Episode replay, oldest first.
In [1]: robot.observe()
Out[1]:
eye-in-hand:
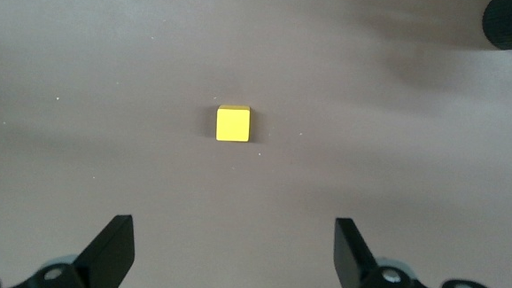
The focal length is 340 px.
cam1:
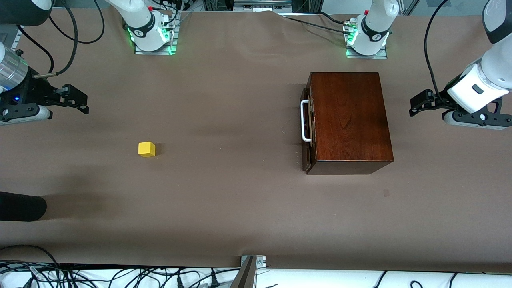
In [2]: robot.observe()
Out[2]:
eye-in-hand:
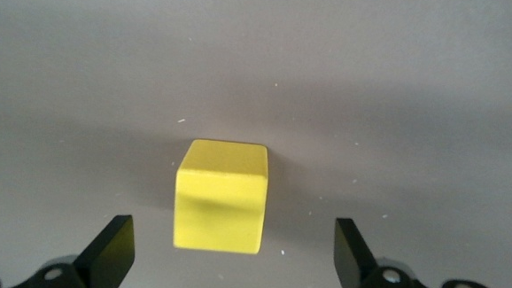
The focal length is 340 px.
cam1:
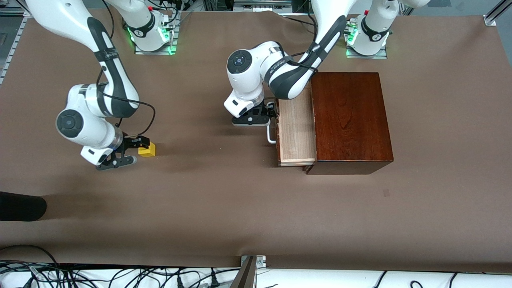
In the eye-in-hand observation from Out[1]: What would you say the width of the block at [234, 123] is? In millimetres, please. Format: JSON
{"estimate_mm": 53}
